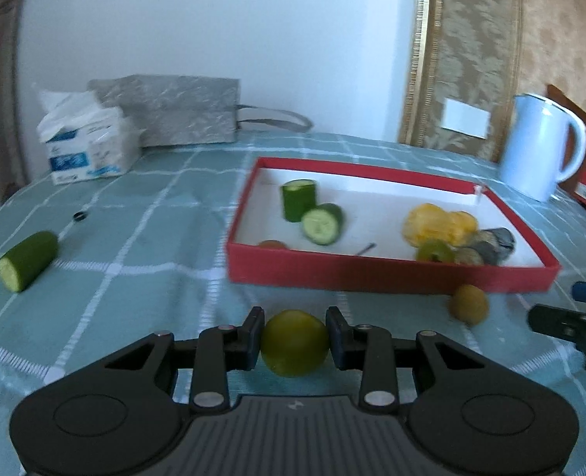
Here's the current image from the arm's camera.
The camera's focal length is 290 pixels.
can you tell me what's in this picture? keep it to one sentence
a black gripper is around a round fruit on a cloth-covered table, with a tray of assorted pieces behind it and a few other household things around.
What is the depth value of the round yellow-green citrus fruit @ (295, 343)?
~12.2 cm
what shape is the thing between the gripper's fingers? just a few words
round, like a ball
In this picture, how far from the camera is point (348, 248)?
~24.5 cm
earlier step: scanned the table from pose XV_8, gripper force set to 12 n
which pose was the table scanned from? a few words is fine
pose XV_8
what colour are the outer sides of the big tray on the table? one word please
red
